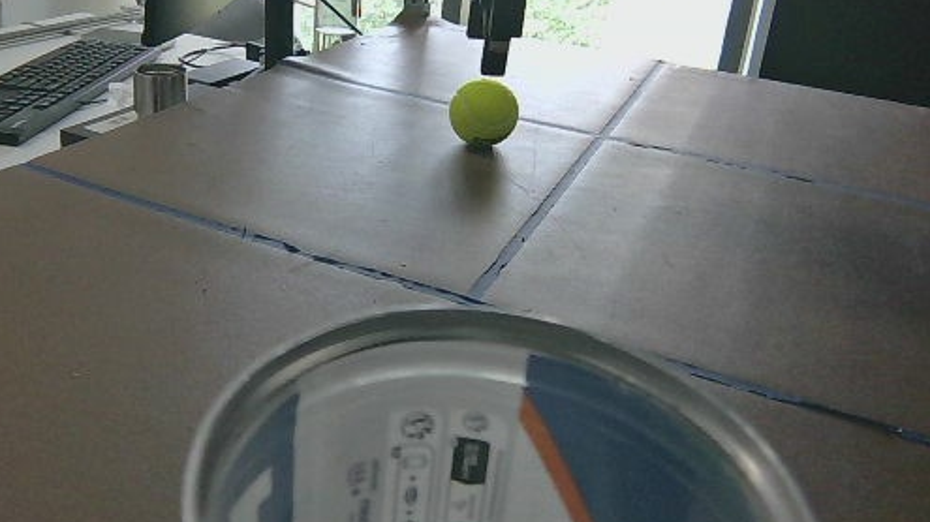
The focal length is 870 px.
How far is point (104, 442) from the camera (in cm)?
42.1
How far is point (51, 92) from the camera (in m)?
1.158
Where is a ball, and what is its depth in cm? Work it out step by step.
Pixel: (485, 109)
Opposite edges: (449, 112), (517, 112)
Apparent size = 517 - 449 = 68 px
Actual size ~ 6.5 cm
Distance from the camera = focal length * actual size / apparent size = 870 * 6.5 / 68 = 83.2 cm
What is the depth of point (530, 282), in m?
0.605
